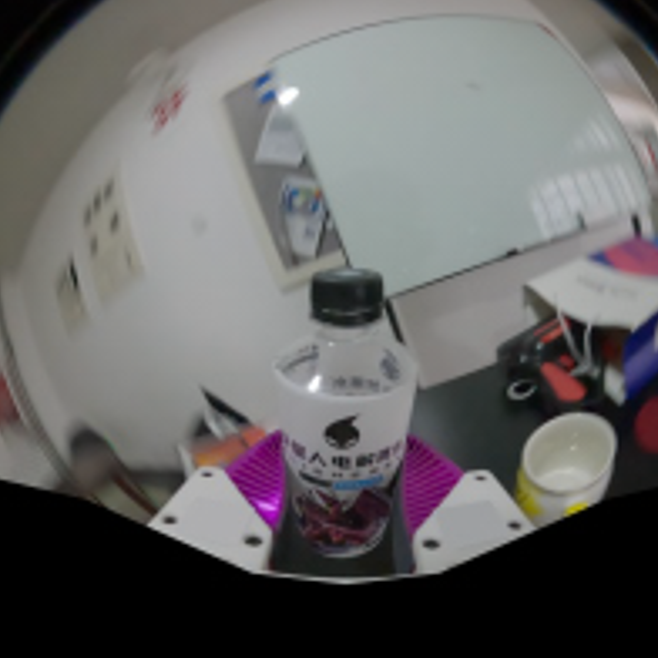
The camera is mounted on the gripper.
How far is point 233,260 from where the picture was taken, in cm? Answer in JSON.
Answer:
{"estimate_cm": 124.3}
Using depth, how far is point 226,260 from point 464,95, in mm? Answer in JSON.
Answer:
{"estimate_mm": 1144}
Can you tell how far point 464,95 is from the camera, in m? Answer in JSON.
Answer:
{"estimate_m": 0.555}
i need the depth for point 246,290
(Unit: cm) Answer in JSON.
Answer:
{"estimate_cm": 127.7}
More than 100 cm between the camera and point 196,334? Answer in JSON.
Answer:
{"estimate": true}
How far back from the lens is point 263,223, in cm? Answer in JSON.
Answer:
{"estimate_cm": 114.3}
